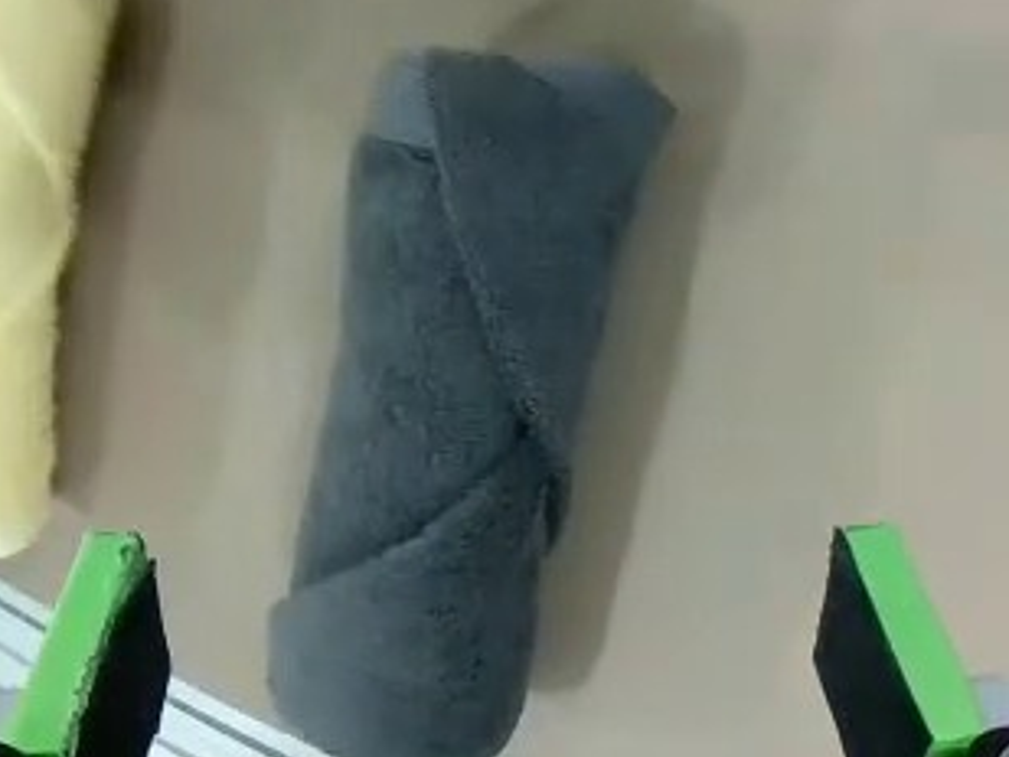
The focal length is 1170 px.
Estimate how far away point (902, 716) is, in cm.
10.1
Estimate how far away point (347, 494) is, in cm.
30.9
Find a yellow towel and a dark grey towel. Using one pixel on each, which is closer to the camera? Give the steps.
Yellow towel: at (8, 27), depth ≈ 36.9 cm
Dark grey towel: at (494, 164), depth ≈ 28.1 cm
Depths: 28.1 < 36.9
Closer to the camera: dark grey towel
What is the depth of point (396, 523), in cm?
30.2
